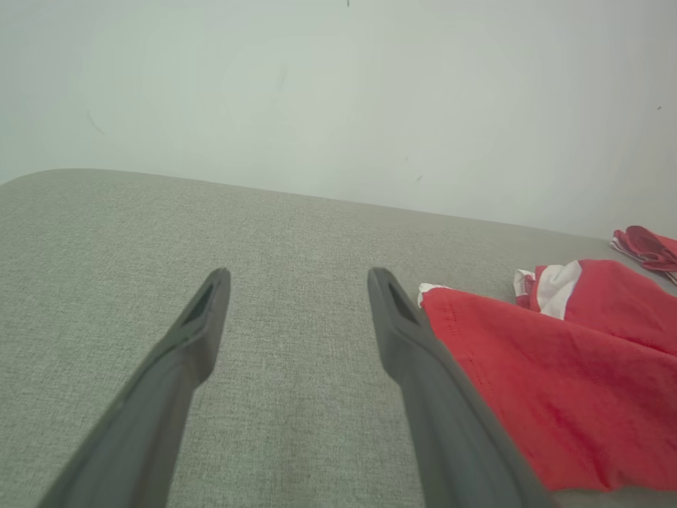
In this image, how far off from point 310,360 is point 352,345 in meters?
0.034

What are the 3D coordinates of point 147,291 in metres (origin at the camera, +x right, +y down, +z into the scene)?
(-0.144, 0.028, 0.240)

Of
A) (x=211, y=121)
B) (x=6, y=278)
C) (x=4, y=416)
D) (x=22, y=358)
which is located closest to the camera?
(x=4, y=416)

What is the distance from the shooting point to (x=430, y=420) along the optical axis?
0.072 meters

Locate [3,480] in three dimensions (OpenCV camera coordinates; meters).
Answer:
(-0.157, 0.107, 0.130)

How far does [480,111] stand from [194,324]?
65.6cm

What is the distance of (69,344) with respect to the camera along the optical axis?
19.1cm

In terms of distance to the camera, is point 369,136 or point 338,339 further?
point 369,136

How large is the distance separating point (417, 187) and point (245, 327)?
517 mm

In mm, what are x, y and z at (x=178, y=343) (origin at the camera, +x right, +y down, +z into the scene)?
(-37, 21, 75)

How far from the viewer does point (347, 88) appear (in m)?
0.574

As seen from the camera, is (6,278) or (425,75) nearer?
(6,278)

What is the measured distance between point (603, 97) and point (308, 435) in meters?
0.740

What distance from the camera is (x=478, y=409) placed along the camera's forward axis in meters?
0.069

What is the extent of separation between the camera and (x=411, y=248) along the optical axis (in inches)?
14.80

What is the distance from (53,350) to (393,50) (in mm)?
590

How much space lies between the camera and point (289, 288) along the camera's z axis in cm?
27.5

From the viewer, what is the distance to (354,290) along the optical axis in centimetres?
29.0

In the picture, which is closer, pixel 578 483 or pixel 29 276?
pixel 578 483

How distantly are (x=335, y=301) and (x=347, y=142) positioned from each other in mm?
414

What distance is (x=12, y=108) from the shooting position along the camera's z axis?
515 mm

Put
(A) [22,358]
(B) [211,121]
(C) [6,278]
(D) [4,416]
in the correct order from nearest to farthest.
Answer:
(D) [4,416] → (A) [22,358] → (C) [6,278] → (B) [211,121]

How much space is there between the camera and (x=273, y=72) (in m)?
0.548
